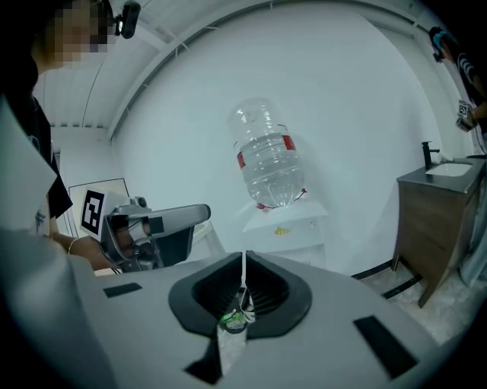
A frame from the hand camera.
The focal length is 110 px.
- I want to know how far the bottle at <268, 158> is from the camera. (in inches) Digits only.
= 15.5
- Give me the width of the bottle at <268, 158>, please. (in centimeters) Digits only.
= 22.0
